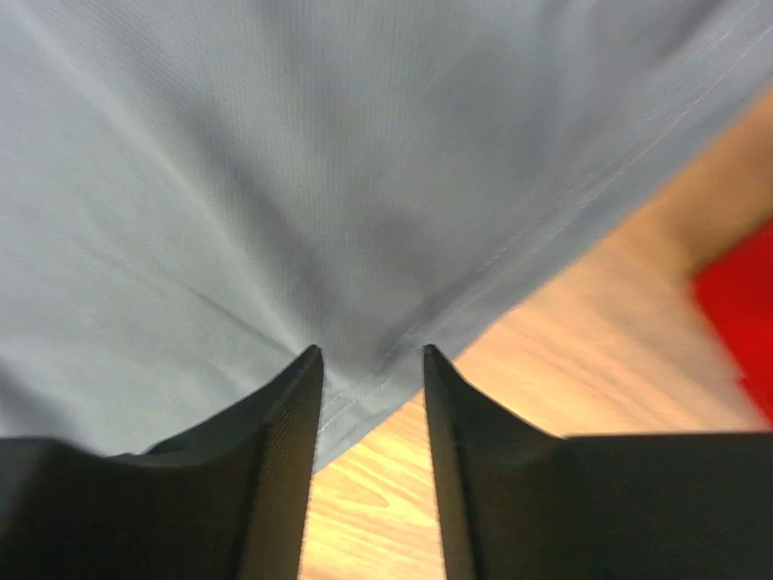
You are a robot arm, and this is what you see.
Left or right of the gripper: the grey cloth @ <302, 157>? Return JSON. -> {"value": "left"}
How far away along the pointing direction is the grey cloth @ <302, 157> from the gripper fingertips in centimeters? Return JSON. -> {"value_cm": 3.8}
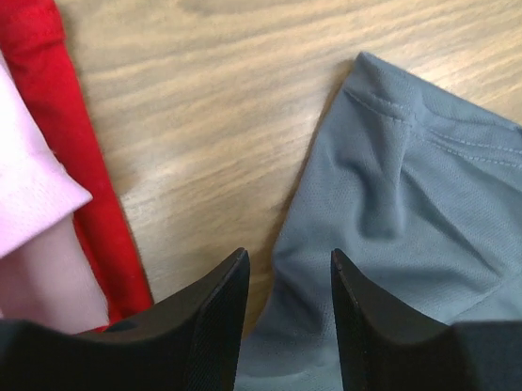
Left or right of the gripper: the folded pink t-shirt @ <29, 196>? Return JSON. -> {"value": "left"}
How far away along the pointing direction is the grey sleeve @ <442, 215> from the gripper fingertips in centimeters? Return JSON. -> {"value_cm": 3.7}
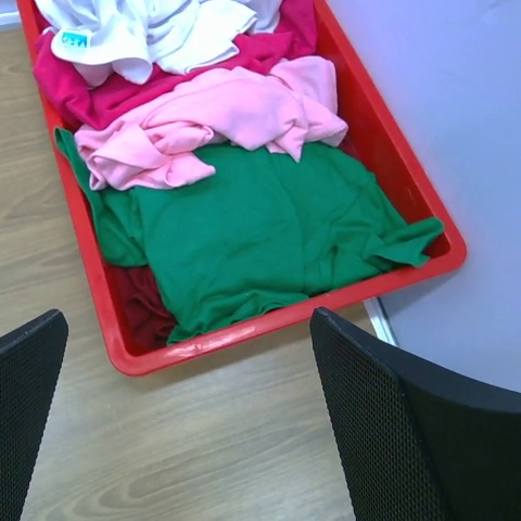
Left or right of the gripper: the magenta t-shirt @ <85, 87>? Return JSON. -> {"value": "left"}
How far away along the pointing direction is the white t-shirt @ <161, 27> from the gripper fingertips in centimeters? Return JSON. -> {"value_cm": 32.7}
